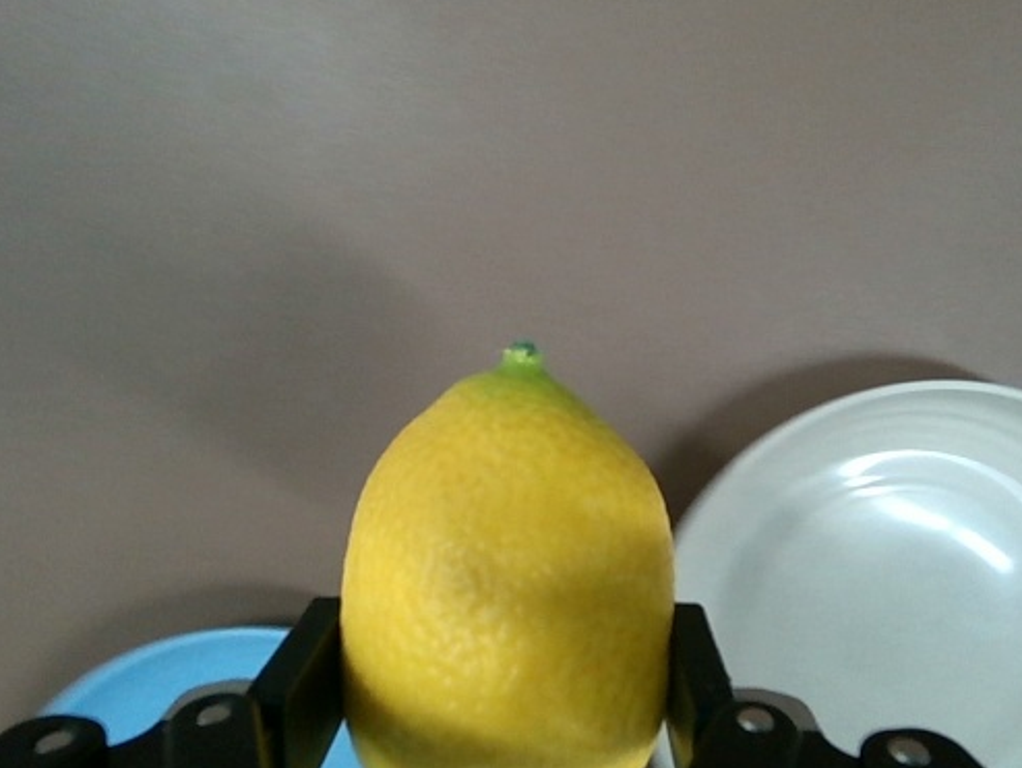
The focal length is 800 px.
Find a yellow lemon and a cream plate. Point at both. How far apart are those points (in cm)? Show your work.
Yellow lemon: pixel (512, 557), depth ~ 12.9 cm
Cream plate: pixel (948, 557), depth ~ 29.1 cm
Gap in the image plane ~ 15.6 cm
Depth gap = 29.1 - 12.9 = 16.2 cm
Straight-line distance = sqrt(gap in the image plane**2 + depth gap**2) = sqrt(15.6**2 + 16.2**2) = 22.5 cm
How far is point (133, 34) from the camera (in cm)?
27.0
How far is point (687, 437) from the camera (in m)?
0.291
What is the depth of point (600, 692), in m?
0.129
